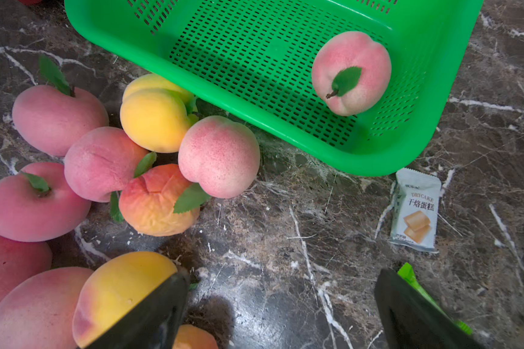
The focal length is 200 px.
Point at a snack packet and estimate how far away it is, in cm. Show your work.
Pixel: (415, 210)
Edges: (412, 248), (421, 172)
Size in pixels = √((421 - 412)² + (248 - 172)²) = 77 px
Actual size ≈ 8.4 cm
Depth = focal length × actual size / size in pixels = 200 × 8.4 / 77 = 21.8 cm
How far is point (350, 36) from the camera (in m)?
0.204
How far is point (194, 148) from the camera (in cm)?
19.1
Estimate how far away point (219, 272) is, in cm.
24.1
